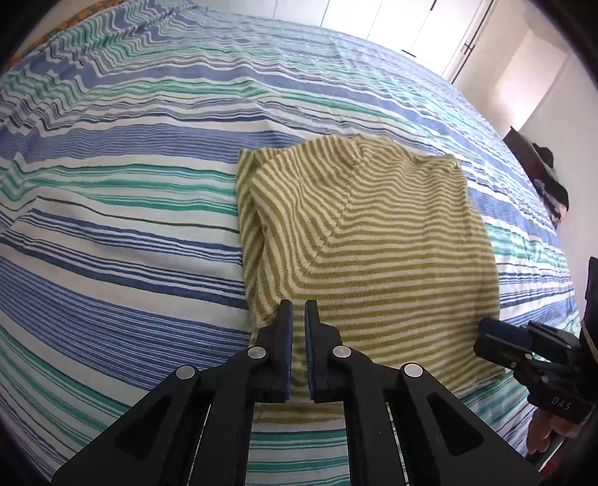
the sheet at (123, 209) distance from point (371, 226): 19.6 centimeters
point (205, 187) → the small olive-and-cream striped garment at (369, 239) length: 13.4 centimeters
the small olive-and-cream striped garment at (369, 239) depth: 15.6 centimeters
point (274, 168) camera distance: 17.9 centimeters
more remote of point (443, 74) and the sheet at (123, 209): point (443, 74)
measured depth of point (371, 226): 16.2 centimeters
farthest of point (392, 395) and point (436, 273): point (436, 273)
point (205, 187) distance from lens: 17.2 centimeters
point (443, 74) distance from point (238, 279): 253.7 centimeters
